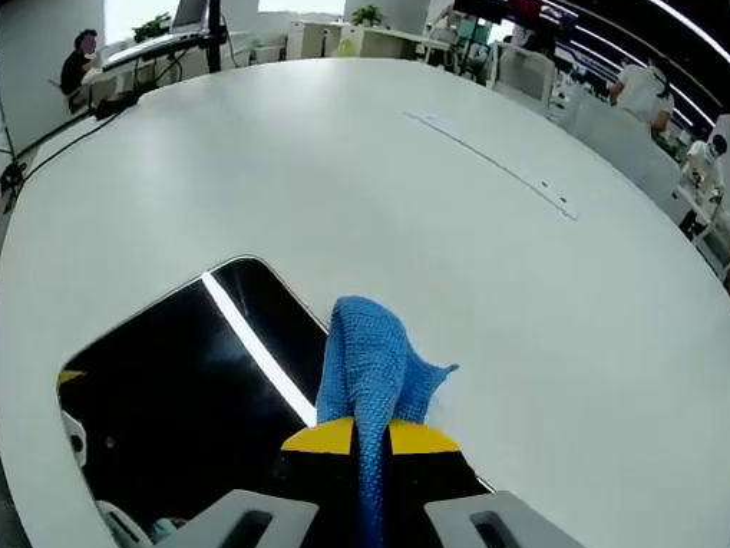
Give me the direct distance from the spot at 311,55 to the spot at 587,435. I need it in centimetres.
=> 483.3
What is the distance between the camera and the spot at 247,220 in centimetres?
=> 20.3
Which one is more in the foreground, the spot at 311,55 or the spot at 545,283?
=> spot at 545,283
